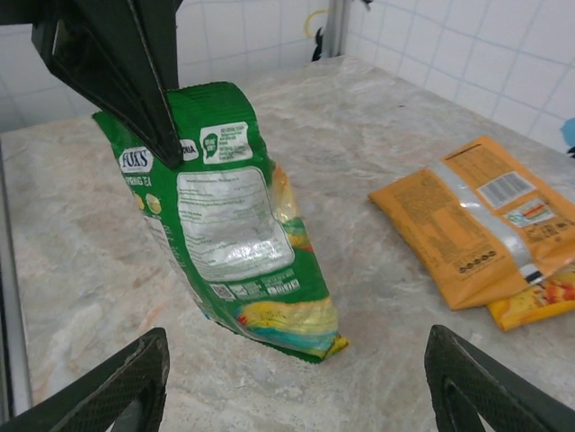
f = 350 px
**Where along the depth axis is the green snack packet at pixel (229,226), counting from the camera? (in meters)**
0.159 meters

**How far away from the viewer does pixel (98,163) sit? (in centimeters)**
48.3 centimeters

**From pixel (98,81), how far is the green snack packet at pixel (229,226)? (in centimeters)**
9.7 centimeters

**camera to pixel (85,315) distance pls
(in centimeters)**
31.3 centimeters

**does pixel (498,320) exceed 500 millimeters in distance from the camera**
no

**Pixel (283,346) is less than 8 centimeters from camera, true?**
no

